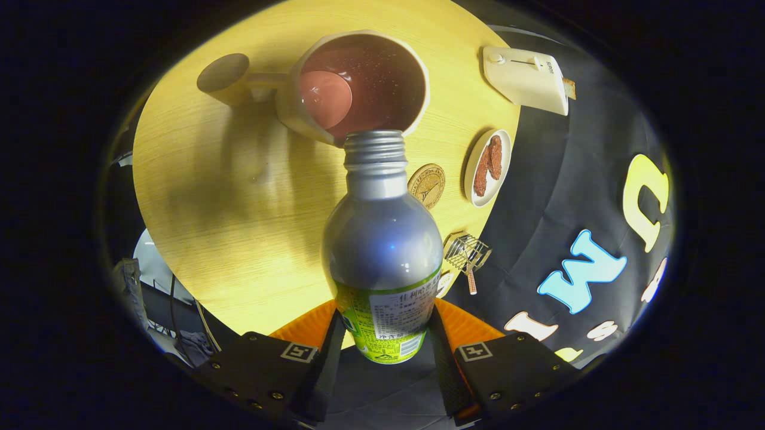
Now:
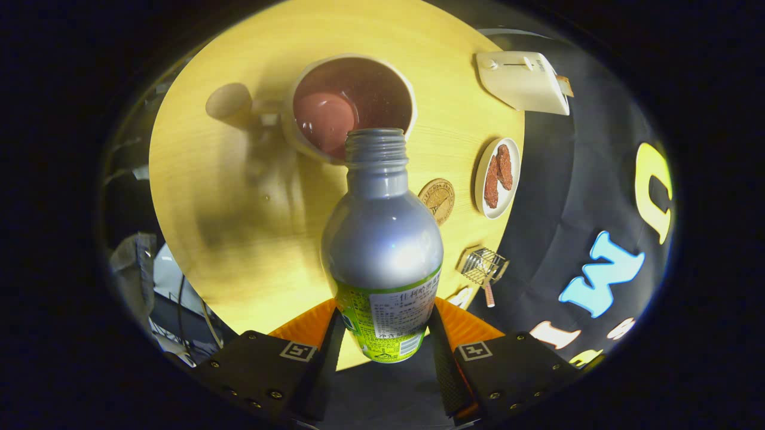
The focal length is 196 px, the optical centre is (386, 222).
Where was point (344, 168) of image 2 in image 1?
[340, 150]
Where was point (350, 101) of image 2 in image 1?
[352, 80]
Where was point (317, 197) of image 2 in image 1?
[308, 178]
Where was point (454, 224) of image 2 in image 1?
[442, 209]
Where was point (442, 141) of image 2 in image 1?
[438, 127]
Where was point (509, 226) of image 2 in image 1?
[493, 214]
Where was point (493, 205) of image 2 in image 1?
[481, 193]
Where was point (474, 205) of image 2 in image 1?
[463, 192]
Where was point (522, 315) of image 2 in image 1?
[501, 303]
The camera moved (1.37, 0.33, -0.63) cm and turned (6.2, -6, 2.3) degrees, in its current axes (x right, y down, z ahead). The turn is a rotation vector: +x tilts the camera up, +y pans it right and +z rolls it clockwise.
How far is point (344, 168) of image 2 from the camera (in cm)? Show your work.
Match in image 1: (340, 150)
Lens distortion: too large to triangulate
Depth ≈ 21.1 cm
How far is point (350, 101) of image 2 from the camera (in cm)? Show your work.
Match in image 1: (352, 80)
Lens distortion: too large to triangulate
Depth ≈ 16.4 cm
